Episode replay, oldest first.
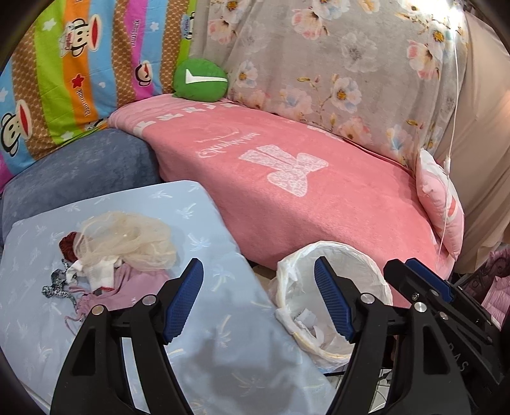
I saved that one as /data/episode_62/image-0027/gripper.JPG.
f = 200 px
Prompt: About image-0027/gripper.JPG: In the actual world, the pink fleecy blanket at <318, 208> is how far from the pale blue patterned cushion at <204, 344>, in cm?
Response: 36.6 centimeters

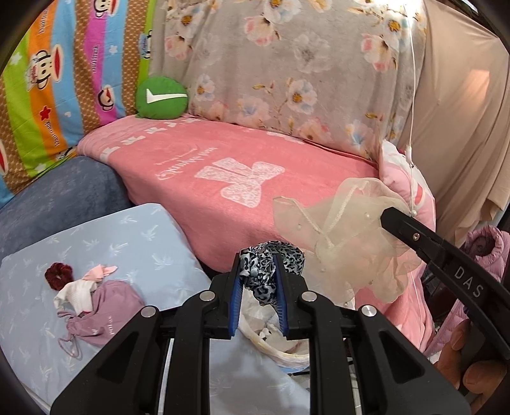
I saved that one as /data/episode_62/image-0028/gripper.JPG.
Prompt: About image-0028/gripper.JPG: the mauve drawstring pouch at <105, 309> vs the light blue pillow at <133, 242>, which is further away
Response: The light blue pillow

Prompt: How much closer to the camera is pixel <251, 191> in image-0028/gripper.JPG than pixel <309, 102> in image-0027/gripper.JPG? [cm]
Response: 34.8 centimeters

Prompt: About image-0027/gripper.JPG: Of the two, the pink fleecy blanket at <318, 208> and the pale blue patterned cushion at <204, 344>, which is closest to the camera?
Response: The pale blue patterned cushion

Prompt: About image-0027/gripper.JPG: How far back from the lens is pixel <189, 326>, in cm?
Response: 23.4 centimeters

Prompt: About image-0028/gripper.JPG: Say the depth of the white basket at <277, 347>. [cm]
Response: 25.9 centimeters

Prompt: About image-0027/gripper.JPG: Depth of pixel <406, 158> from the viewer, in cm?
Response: 76.4 centimeters

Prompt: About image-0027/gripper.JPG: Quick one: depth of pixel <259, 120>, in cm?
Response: 84.7 centimeters

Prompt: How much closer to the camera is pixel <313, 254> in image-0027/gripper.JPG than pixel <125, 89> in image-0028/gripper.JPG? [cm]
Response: 39.6 centimeters

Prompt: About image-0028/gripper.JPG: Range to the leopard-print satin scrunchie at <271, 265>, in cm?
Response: 11.2 centimeters

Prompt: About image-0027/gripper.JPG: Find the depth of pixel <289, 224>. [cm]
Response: 45.2 centimeters

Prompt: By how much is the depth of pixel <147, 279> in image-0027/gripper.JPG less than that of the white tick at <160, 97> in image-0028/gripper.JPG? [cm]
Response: 70.7 centimeters

